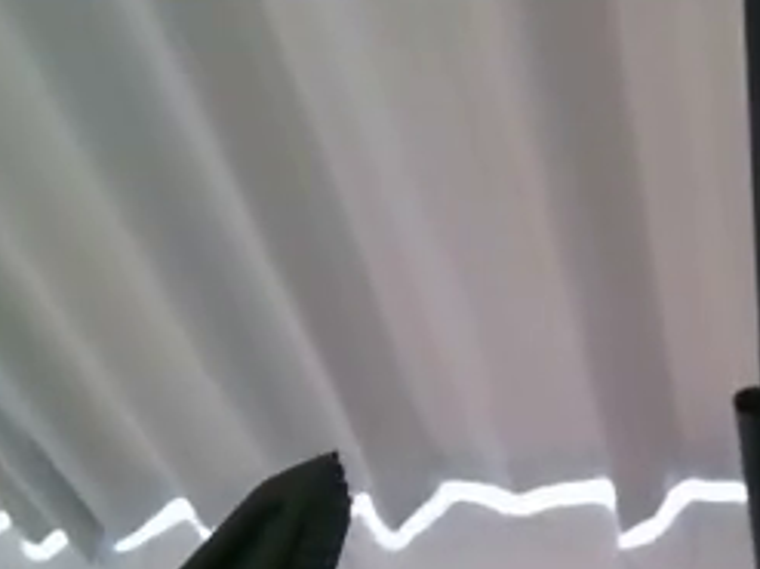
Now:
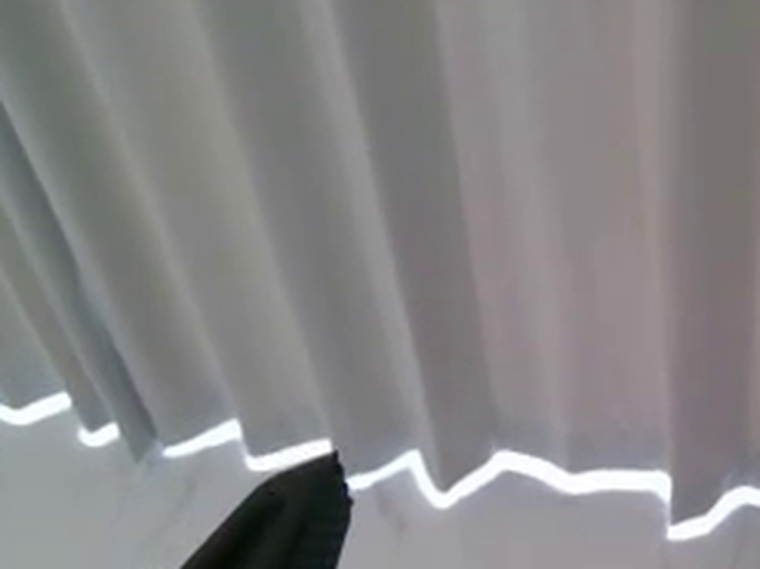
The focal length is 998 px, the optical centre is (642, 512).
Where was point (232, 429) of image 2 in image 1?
[180, 507]
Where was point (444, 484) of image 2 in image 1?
[394, 525]
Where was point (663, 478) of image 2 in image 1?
[606, 487]
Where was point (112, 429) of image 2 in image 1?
[58, 536]
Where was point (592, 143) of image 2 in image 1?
[472, 174]
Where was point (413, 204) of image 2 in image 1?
[309, 265]
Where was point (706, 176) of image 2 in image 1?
[590, 187]
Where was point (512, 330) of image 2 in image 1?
[432, 368]
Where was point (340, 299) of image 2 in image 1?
[256, 370]
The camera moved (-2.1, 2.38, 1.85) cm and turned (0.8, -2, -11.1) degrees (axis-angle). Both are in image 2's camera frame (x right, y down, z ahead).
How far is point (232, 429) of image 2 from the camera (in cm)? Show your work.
In image 1: (180, 507)
Lens distortion: small
With the camera's turn undone = (180, 507) rotated by (-0.8, 2, 11.1) degrees = (230, 437)
Shift in y = 437 - 429 = 8 px, too small to triangulate
Estimated depth ≈ 170.6 cm
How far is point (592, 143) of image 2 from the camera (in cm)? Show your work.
In image 1: (472, 174)
Lens distortion: small
With the camera's turn undone = (472, 174) rotated by (-0.8, 2, 11.1) degrees = (574, 168)
Shift in y = 168 - 143 = 25 px
Pixels from centre = 168 - 512 = -344 px
Depth = (focal length · move down - pixels from centre · move ahead) / shift = (998 · 2.38 - (-344) · 1.85) / 25 = (2375.24 - (-636.4)) / 25 = 3011.64 / 25 = 120.5 cm
